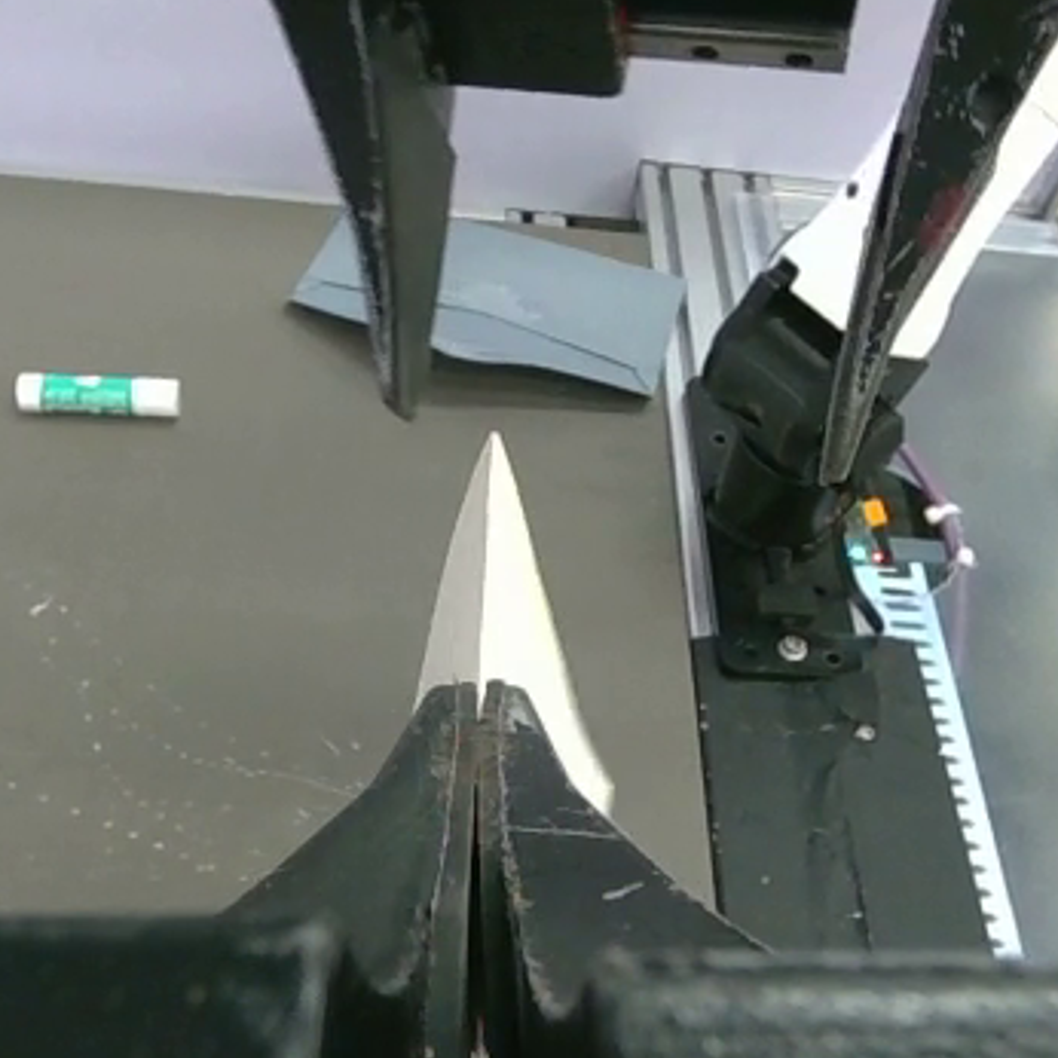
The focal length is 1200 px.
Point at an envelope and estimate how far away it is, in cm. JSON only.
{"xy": [527, 301], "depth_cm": 72.5}
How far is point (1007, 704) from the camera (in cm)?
57.6
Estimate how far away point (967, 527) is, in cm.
64.5
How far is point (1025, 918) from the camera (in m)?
0.51
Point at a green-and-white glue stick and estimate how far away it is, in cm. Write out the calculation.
Position in the image: (145, 395)
Endpoints: (16, 390), (178, 398)
Size in the image = sqrt((178 - 16)**2 + (398 - 390)**2) = 162 px
Physical size ~ 8.3 cm
Distance = focal length * physical size / size in the image = 1200 * 8.3 / 162 = 61.5 cm
